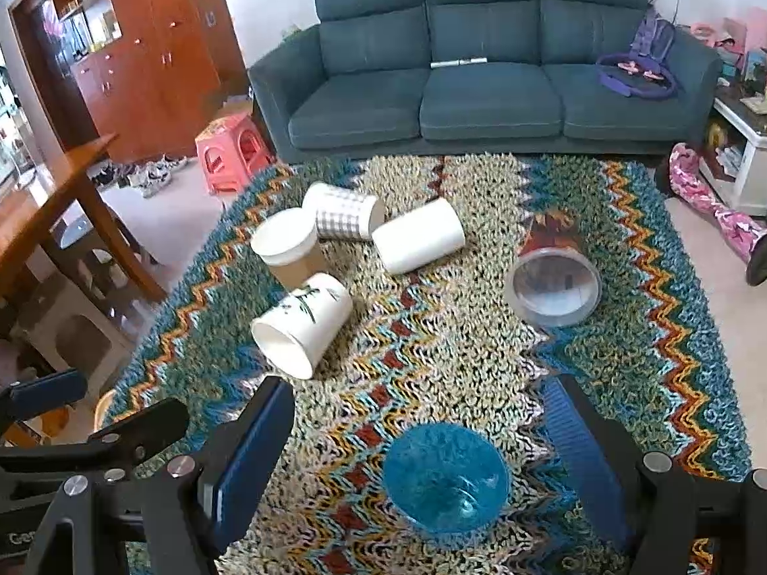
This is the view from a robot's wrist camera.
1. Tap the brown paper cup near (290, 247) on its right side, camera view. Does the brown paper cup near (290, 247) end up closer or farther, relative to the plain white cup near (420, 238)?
farther
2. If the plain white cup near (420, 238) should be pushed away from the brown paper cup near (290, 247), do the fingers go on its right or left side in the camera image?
left
